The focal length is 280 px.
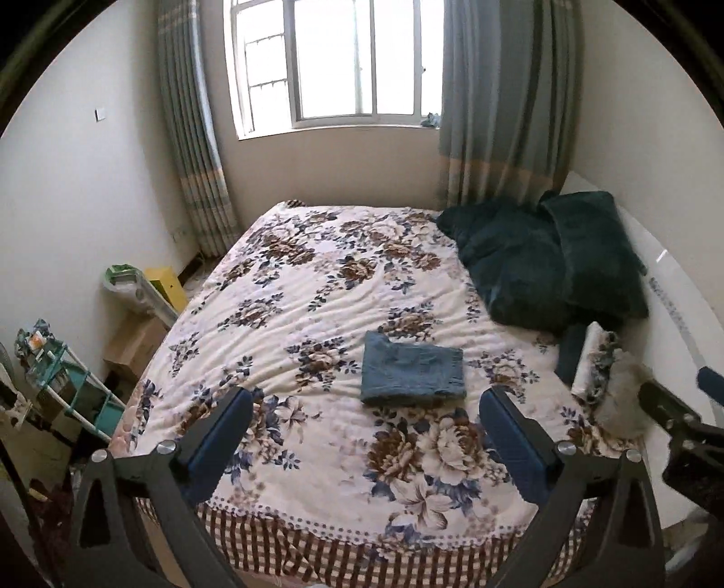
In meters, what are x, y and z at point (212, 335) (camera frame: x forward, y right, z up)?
(0.963, -0.592, -0.105)

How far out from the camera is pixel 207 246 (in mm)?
2184

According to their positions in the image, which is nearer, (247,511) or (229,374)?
(247,511)

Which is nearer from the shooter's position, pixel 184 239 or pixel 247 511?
pixel 247 511

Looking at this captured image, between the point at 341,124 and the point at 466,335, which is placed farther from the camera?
the point at 341,124

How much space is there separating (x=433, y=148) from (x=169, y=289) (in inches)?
79.91

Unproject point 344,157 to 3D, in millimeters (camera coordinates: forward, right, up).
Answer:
(1669, -133, 1030)

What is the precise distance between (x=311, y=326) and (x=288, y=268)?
0.408m

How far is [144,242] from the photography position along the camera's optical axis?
1.575 meters

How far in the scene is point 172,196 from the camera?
69.53 inches

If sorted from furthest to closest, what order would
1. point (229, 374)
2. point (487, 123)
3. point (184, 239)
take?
point (184, 239) → point (487, 123) → point (229, 374)

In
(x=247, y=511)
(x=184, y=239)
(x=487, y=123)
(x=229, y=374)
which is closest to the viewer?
(x=247, y=511)

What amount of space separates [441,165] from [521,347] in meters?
1.245

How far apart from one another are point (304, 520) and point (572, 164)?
224.4cm

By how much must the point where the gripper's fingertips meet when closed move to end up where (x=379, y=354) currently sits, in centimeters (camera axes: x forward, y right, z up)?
(72.6, 4.9, -10.9)

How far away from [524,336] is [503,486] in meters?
0.569

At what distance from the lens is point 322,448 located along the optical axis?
0.667m

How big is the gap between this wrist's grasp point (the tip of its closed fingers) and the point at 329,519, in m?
0.617

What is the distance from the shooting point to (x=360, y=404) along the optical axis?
76.6 cm

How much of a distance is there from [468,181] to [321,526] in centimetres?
187.1

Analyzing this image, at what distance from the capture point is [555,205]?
104.9 centimetres

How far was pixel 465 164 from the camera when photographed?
1475mm

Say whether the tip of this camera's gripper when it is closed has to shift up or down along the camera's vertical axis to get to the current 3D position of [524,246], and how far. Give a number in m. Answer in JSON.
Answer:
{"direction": "up", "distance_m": 0.286}

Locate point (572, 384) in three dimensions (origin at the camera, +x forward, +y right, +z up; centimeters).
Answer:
(74.6, 73.9, -26.8)

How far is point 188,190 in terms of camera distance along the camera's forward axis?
1797 mm

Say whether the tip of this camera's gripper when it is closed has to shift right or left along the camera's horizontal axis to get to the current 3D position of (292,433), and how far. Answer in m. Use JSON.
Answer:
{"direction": "left", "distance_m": 0.200}

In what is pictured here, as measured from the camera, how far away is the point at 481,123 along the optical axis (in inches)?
50.71
